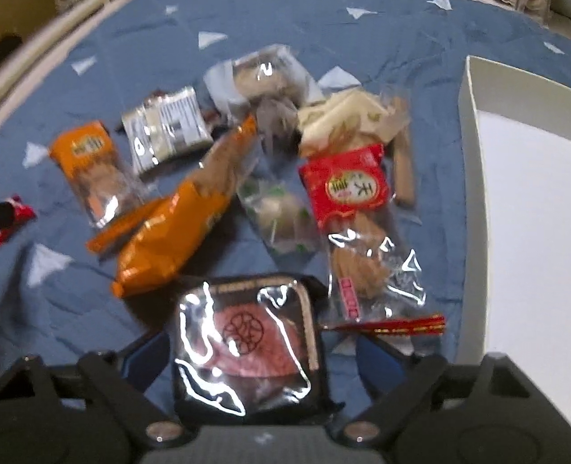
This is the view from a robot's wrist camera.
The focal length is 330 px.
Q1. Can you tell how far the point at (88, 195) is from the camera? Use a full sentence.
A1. In this image, the depth of the point at (88, 195) is roughly 20.8 cm.

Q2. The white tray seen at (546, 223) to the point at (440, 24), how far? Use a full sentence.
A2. Measured point to point, the white tray seen at (546, 223) and the point at (440, 24) are 27.9 cm apart.

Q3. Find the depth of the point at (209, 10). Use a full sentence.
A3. The distance between the lens and the point at (209, 10) is 38.3 cm.

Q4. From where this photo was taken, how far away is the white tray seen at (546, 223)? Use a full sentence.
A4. From the look of it, the white tray seen at (546, 223) is 18.6 cm from the camera.

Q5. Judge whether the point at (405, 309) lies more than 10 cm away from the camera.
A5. yes

